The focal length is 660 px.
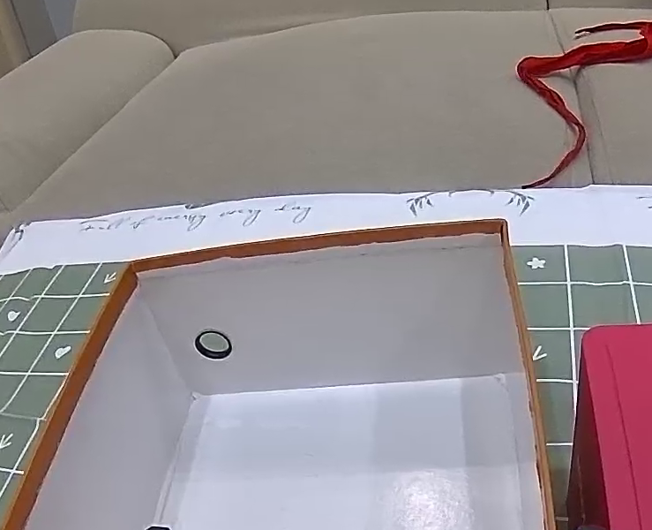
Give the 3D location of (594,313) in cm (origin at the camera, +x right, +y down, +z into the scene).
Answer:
(17.9, 2.8, 41.6)

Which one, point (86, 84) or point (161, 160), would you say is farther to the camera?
point (86, 84)

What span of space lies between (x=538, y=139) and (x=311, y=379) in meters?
0.392

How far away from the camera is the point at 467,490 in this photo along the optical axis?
32.6 cm

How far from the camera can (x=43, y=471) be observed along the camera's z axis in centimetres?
25.7

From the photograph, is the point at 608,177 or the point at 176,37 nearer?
the point at 608,177

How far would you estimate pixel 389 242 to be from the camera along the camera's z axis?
1.108 ft

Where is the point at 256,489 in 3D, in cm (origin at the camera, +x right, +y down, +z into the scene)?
(-4.0, 12.5, 35.5)

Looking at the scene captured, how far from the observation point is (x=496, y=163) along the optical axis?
2.042 feet

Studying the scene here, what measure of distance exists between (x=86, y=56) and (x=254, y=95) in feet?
1.542

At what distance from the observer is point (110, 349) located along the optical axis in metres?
0.330

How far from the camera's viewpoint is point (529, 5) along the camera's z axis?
1.073m

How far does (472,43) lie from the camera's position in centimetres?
89.4

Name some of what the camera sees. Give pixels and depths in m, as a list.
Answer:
- orange-rimmed white box [282,477]: 0.358 m

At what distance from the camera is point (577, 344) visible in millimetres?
398

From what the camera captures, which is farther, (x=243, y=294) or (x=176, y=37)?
(x=176, y=37)

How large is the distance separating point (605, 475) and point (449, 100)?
61.3 cm

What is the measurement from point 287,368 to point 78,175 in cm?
54.8
